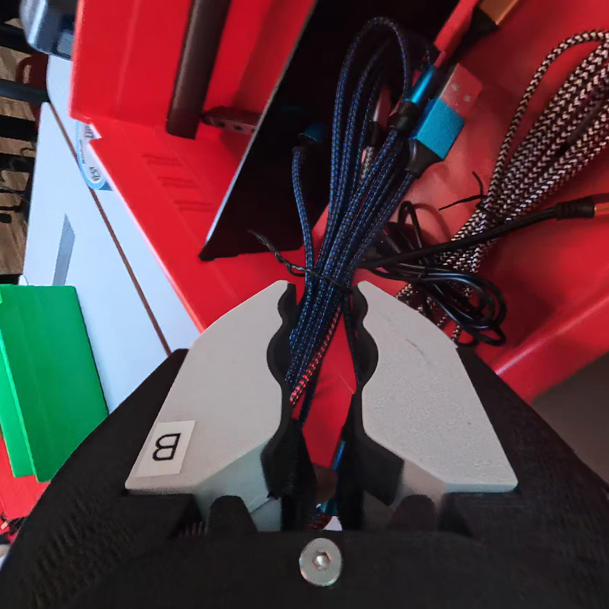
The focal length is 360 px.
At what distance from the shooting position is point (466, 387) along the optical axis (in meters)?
0.079

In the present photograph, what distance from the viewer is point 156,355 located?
43.9 cm

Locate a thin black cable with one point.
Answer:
[454,292]

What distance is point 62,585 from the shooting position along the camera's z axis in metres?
0.052

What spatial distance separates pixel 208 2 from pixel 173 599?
285 millimetres

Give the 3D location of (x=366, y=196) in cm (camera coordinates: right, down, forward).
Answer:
(2.3, -3.8, 12.7)

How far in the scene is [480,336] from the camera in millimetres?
147

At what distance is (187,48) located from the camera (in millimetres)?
240

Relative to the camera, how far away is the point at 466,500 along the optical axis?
0.058 metres

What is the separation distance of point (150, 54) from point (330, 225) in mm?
198

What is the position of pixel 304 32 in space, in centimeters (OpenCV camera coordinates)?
(0.1, -9.9, 13.6)

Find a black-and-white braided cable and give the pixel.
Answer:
(571, 116)

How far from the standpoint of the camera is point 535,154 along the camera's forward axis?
0.143 metres

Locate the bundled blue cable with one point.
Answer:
(356, 171)

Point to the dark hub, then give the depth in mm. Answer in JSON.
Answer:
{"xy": [204, 22], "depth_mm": 232}

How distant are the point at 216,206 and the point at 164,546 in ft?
0.710

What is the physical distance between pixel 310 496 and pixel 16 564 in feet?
0.248

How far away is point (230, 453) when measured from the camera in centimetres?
6.8
